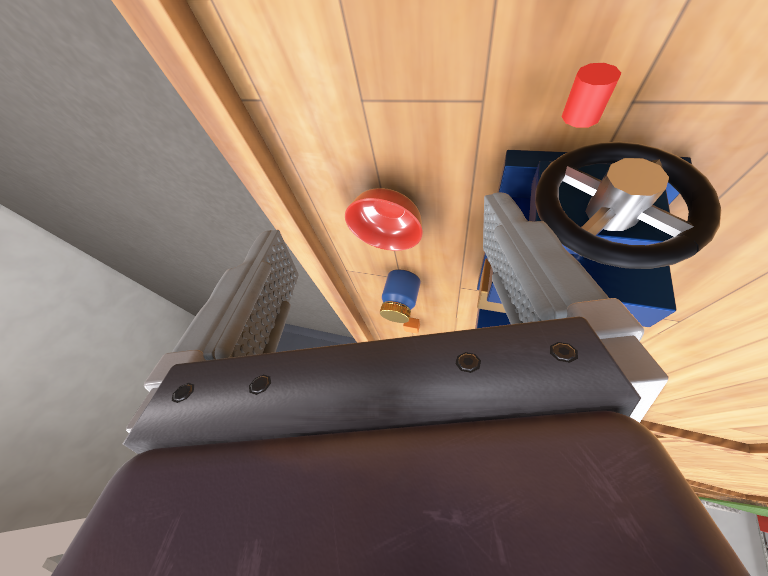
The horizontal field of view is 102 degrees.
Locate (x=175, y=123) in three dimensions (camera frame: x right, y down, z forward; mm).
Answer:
(-1083, -855, 1624)

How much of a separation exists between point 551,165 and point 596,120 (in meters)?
0.045

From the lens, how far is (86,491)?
462.7 centimetres

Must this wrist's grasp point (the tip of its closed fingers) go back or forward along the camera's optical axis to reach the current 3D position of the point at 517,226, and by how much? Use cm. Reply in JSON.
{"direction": "back", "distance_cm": 4.0}

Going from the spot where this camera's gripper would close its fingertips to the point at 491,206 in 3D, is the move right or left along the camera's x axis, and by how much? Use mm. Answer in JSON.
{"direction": "right", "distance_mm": 45}

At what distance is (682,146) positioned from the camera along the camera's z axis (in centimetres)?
28.0

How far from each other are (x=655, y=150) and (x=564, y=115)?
87 millimetres

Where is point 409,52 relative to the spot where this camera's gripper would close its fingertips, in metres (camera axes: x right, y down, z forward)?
(0.022, -0.179, 0.118)

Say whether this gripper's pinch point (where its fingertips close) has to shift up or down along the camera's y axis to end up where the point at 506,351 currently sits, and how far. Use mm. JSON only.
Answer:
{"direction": "down", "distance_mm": 36}

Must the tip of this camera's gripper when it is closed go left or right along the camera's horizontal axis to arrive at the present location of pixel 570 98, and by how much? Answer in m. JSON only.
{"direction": "right", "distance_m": 0.120}

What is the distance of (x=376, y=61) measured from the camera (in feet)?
0.928

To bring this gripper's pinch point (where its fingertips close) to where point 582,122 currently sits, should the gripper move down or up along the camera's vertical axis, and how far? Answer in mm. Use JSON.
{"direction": "up", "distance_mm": 84}

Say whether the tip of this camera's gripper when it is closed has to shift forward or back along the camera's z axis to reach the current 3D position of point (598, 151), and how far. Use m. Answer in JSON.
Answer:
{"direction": "forward", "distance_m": 0.093}

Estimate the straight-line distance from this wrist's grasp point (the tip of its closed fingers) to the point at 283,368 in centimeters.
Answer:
9.6

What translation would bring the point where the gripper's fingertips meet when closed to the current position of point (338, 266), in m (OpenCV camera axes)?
(-0.096, -0.022, 0.512)

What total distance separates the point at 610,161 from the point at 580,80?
0.296 ft

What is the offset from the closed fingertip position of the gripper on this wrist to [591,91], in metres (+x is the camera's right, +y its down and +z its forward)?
(0.124, -0.093, 0.035)

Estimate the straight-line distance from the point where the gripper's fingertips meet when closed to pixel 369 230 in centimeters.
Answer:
32.9

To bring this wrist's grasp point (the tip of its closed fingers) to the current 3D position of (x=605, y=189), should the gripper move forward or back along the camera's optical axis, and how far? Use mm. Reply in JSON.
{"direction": "forward", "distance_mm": 65}

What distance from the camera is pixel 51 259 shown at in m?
3.824
